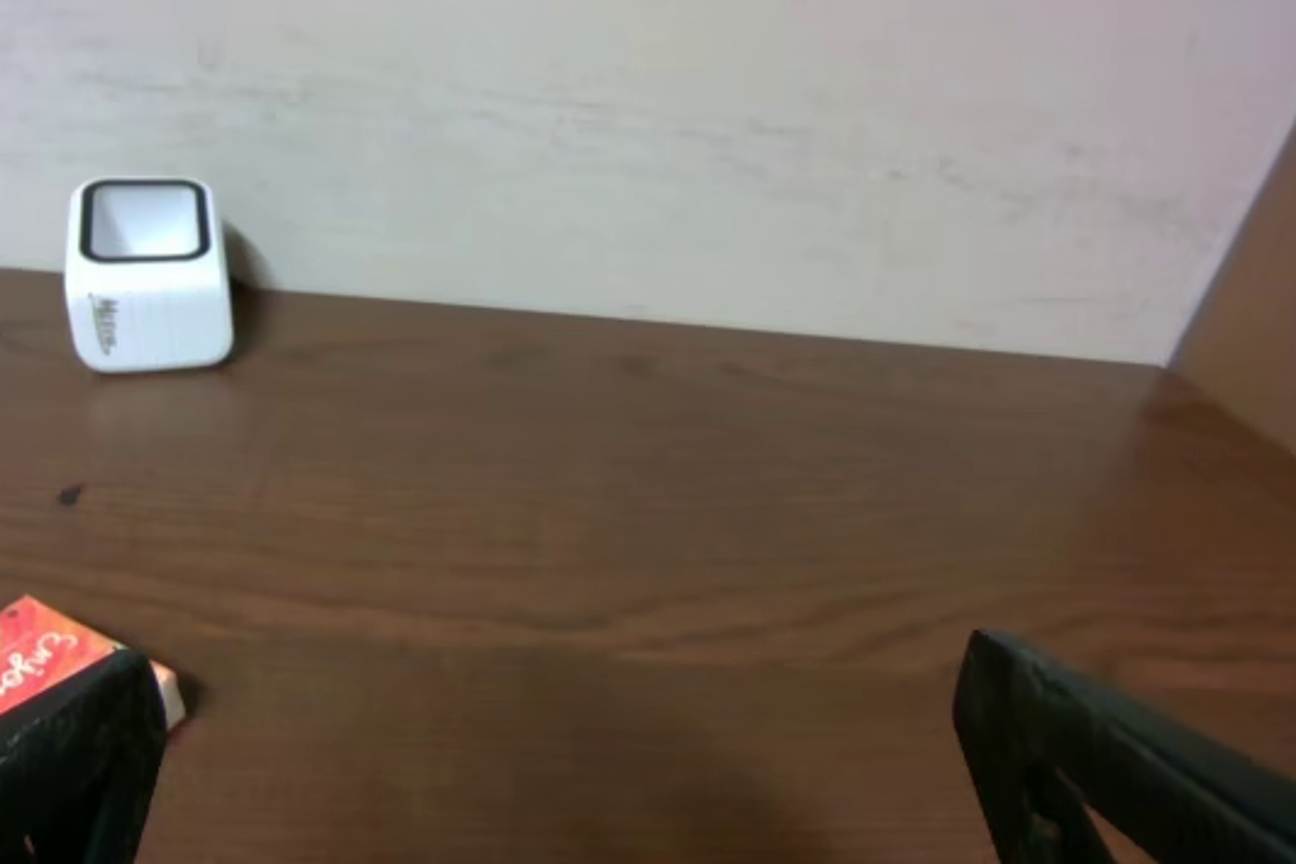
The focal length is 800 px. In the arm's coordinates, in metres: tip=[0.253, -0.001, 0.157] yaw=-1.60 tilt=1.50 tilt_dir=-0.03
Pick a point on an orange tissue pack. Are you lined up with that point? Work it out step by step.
Orange tissue pack: pixel (30, 648)
Spot straight below the gripper: below the picture
Error right in the picture ≈ -0.162 m
Error up in the picture ≈ 0.125 m
Picture right, in the arm's axes = (cos(yaw), sin(yaw)) = (cos(-1.60), sin(-1.60)) = (-0.029, -1.000)
Picture up, in the arm's axes = (-sin(yaw), cos(yaw)) = (1.000, -0.029)
Move = error right × picture right + error up × picture up = -0.162 × (-0.029, -1.000) + 0.125 × (1.000, -0.029) = (0.130, 0.158) m
Target = tip + move = (0.253, -0.001) + (0.130, 0.158) = (0.383, 0.157) m
Distance to move = √(0.130² + 0.158²) = 0.205 m
Lined up (within 0.02 m)? 0.205 ≥ 0.02, so no
